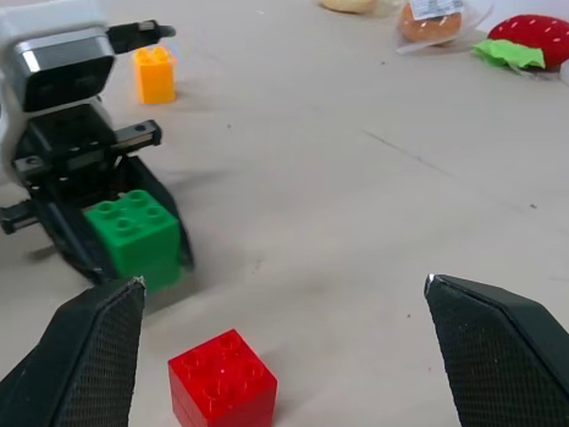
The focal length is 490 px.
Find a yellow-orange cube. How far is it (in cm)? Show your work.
Location: (154, 62)
Edge pixels: (136, 75), (172, 75)
Span in pixels = 172 - 136 = 36 px
Physical span ≈ 3.2 cm
Distance from the camera = focal length * physical span / span in pixels = 490 * 3.2 / 36 = 43.6 cm
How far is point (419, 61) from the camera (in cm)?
54.5
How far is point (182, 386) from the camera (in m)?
0.173
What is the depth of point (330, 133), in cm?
39.6
